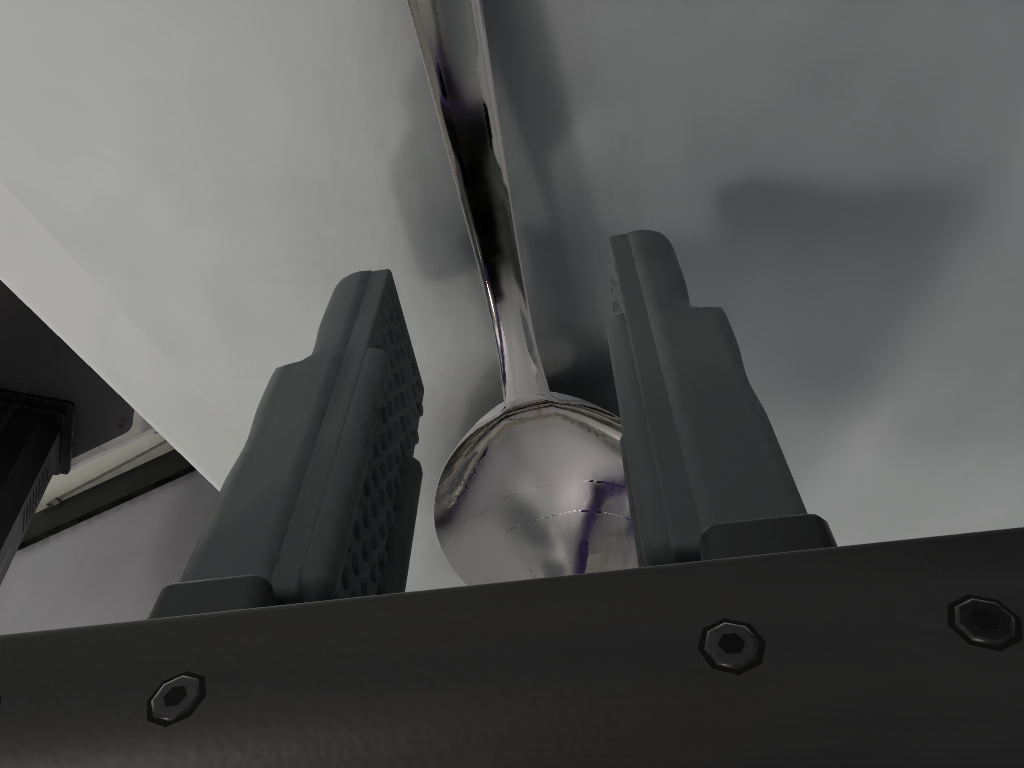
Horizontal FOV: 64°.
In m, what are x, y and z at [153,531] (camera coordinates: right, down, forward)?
(-0.587, 0.241, 1.330)

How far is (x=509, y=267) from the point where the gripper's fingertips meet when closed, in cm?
1.0

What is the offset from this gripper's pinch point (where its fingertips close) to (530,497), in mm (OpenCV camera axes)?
(5, 43, 64)

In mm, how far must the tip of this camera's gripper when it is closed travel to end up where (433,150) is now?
37

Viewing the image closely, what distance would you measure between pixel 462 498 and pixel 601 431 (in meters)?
0.039

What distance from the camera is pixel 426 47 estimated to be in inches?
5.28

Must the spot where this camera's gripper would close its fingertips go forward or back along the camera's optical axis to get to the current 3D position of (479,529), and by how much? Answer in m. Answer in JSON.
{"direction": "forward", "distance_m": 0.060}

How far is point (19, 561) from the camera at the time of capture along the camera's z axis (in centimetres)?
144.6

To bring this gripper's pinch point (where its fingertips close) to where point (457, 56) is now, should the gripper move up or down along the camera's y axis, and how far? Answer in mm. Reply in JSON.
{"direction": "up", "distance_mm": 42}

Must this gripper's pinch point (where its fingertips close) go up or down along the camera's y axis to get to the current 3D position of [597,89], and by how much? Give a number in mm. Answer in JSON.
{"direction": "up", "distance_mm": 44}

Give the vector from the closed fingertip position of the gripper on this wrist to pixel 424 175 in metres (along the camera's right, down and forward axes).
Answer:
(-0.017, -0.029, 0.009)

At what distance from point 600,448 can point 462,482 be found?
3.6cm

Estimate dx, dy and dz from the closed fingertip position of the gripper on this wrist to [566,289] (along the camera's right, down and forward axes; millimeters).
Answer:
(12, -9, 29)

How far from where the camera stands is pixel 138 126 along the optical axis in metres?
0.150

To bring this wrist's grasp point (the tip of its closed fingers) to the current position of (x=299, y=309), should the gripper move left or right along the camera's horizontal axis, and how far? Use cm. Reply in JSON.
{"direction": "left", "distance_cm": 4.6}

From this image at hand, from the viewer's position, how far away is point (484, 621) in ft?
0.214

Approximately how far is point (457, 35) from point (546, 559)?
142mm

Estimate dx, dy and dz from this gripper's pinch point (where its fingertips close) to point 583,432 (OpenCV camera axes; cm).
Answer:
(1.8, 2.5, 4.9)

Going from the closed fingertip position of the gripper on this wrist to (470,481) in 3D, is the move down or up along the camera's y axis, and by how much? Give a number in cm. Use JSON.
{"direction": "down", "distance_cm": 3.7}

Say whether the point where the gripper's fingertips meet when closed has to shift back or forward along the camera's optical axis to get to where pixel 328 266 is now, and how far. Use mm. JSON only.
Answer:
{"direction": "forward", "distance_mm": 19}
